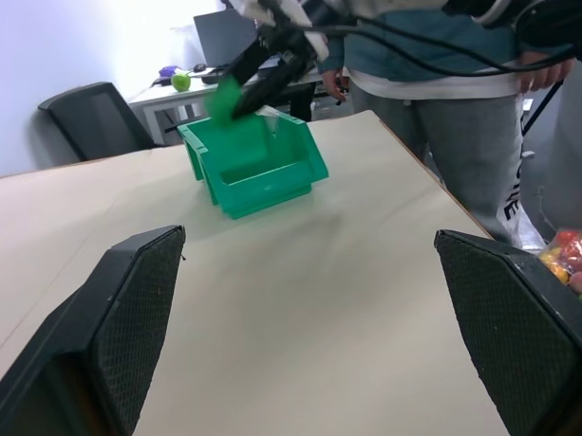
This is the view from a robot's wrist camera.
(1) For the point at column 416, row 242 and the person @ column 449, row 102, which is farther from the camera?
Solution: The person @ column 449, row 102, I'd say.
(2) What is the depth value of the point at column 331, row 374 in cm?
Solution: About 22.2 centimetres.
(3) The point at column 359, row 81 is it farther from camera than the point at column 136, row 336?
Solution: Yes
